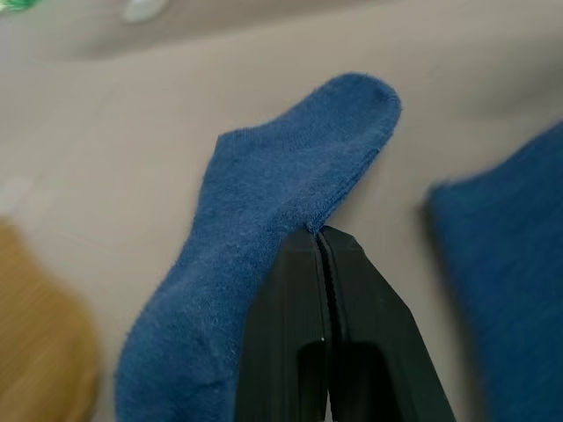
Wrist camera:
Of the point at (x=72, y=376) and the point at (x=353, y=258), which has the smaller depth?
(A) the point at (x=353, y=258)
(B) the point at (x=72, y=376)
(A) the point at (x=353, y=258)
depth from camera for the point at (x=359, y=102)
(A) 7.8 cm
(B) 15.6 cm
(B) 15.6 cm
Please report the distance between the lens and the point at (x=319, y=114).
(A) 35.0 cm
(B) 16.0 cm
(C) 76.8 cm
(B) 16.0 cm
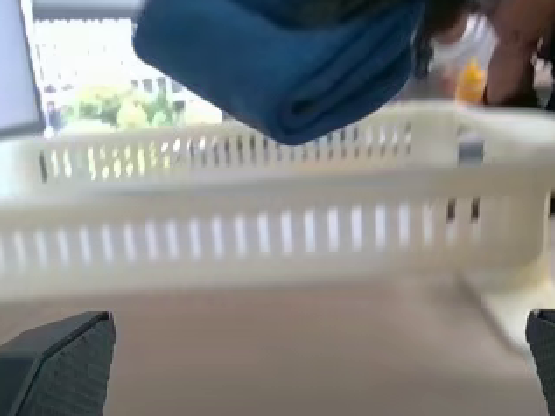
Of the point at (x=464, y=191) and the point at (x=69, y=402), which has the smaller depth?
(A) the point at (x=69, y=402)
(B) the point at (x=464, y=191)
(A) the point at (x=69, y=402)
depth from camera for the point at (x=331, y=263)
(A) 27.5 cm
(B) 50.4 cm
(A) 27.5 cm
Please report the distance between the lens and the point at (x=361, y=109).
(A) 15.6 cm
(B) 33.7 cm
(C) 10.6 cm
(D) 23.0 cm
(D) 23.0 cm
